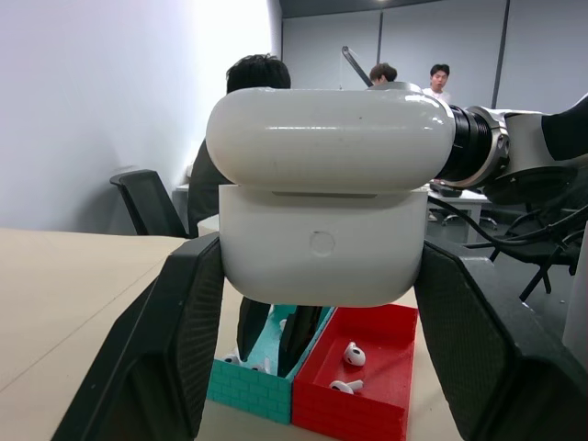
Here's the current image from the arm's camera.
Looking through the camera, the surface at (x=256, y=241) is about 8.8 cm away.
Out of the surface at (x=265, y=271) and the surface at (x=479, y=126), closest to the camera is the surface at (x=265, y=271).
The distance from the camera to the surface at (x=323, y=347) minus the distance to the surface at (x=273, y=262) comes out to 26.6 cm.
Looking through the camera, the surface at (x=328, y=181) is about 7.8 cm away.
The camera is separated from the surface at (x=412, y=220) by 8.5 cm.
